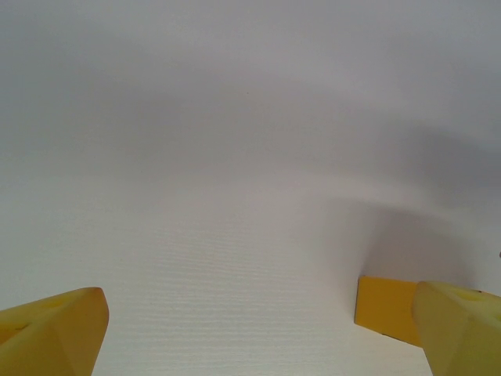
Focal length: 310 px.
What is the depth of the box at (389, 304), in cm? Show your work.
True span ≈ 4.3 cm
Edges: (387, 335), (392, 279)
Span in the image = √((392 - 387)² + (335 - 279)²) = 56 px
Distance = focal length × true span / span in the image = 310 × 4.3 / 56 = 23.8 cm
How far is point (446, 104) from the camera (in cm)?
36.1
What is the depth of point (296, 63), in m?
0.299
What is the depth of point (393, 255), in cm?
29.4
